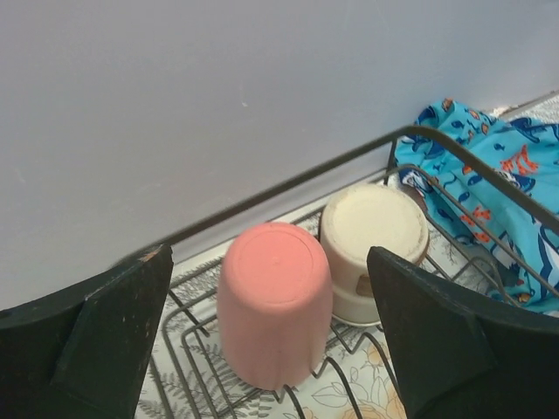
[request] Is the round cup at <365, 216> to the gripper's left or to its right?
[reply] right
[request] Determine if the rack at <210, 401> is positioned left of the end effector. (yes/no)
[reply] yes
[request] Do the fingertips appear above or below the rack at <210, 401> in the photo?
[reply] above
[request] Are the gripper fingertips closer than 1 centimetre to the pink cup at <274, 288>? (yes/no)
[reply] no
